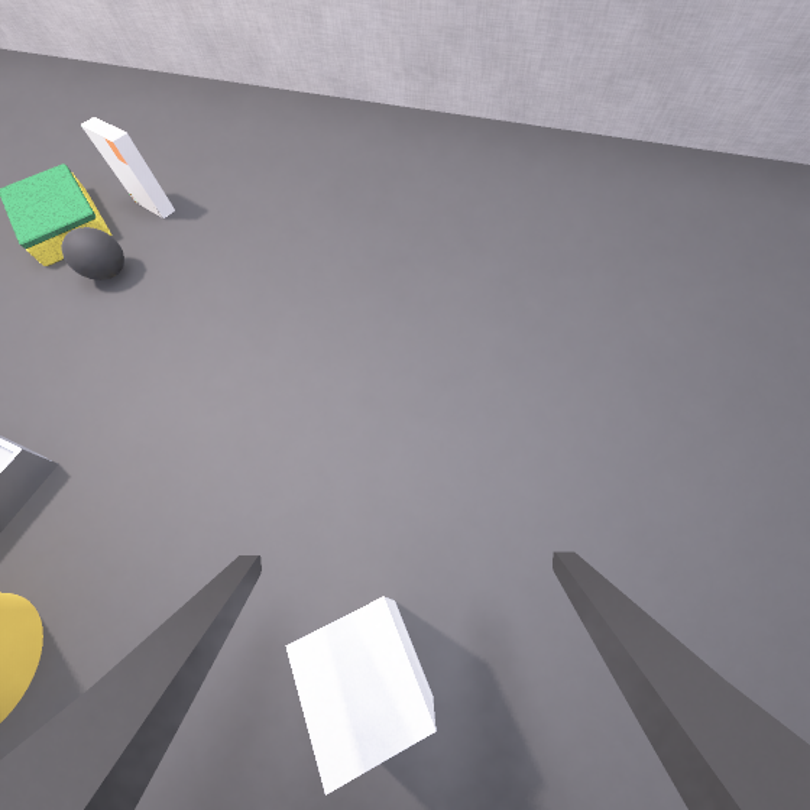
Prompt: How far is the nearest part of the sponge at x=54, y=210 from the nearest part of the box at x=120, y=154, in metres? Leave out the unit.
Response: 0.033

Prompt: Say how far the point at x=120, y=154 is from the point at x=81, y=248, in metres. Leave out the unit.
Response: 0.084

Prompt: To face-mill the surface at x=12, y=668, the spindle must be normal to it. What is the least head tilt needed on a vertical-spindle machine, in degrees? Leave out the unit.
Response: 89

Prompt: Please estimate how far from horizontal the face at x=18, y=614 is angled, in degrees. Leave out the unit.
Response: 89

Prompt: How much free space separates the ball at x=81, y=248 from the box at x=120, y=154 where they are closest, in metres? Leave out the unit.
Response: 0.052

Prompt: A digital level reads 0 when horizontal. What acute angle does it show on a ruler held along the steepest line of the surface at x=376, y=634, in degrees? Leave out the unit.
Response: 0

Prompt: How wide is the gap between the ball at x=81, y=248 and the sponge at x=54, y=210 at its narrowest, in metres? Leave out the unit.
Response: 0.023

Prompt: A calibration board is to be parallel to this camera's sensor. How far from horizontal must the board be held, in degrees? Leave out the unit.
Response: 28

